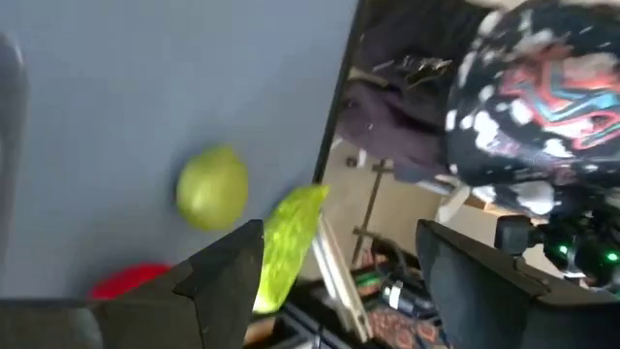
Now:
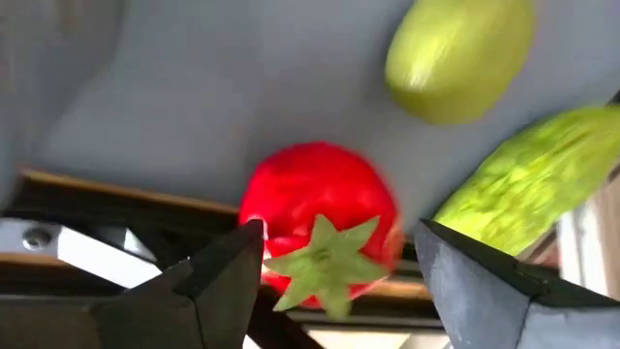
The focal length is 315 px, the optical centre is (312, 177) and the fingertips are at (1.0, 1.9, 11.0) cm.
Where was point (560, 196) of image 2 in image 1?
[300, 240]
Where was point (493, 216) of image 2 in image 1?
[272, 264]
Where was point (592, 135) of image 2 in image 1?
[301, 206]
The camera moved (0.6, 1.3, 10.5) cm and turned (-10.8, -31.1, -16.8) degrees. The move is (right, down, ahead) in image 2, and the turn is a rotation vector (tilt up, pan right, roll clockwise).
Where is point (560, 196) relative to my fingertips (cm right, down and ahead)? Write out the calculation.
Same point in image 1: (300, 240)
Lens distortion: small
Without the rotation = (300, 240) rotated by (10.8, 31.1, 16.8) degrees = (470, 204)
Shift in x = 470 − 560 = -90 px
Pixels from centre = 470 − 312 = 158 px
Depth = (focal length × move right − pixels from centre × move ahead) / shift = (315 × 0.6 − 158 × 10.5) / (-90) = (189 − 1659) / (-90) = -1470 / (-90) = 16.3 cm
Right of the camera ≈ 13.0 cm
Down from the camera ≈ 1.0 cm
Offset = (right, down, depth) − fingertips = (13.0, 1.0, 16.3) − (1.0, 1.9, 11.0) = (12.0, -0.9, 5.3) cm
Between the fingers? no
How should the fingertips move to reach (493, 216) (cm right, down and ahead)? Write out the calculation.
Same point in image 1: (272, 264)
Lens distortion: small
Without the rotation = (272, 264) rotated by (10.8, 31.1, 16.8) degrees = (431, 216)
Shift in x = 431 − 493 = -62 px
Pixels from centre = 431 − 312 = 119 px
Depth = (focal length × move right − pixels from centre × move ahead) / shift = (315 × 0.6 − 119 × 10.5) / (-62) = (189 − 1249.5) / (-62) = -1060.5 / (-62) = 17.1 cm
Right of the camera = (x − centre x) × depth / focal length = (493 − 312) × 17.1 / 315 = 9.8 cm
Down from the camera = (y − centre y) × depth / focal length = (216 − 177) × 17.1 / 315 = 2.1 cm
Offset = (right, down, depth) − fingertips = (9.8, 2.1, 17.1) − (1.0, 1.9, 11.0) = (8.8, 0.2, 6.1) cm
Between the fingers? no
